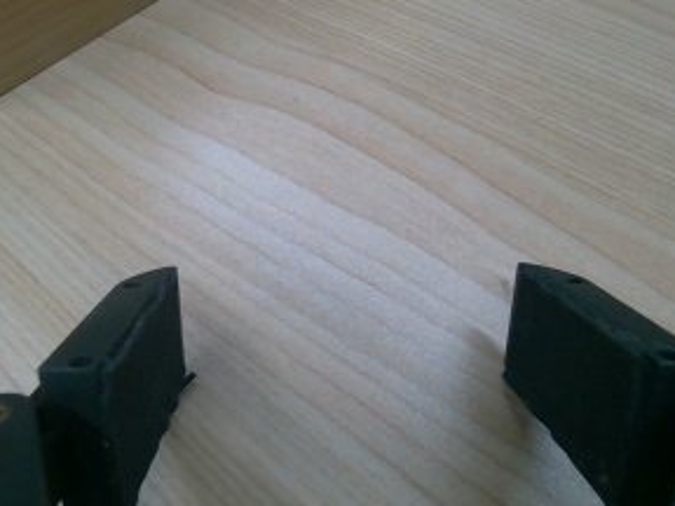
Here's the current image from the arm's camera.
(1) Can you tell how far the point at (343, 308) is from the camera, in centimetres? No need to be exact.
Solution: 11 cm
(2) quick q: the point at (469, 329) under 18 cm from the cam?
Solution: yes
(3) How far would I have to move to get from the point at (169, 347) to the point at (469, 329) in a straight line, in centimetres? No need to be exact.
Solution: 6 cm
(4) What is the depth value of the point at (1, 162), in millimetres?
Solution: 127 mm
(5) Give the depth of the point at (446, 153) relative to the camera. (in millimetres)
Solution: 137 mm
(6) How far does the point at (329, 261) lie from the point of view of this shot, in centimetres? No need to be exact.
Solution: 12 cm
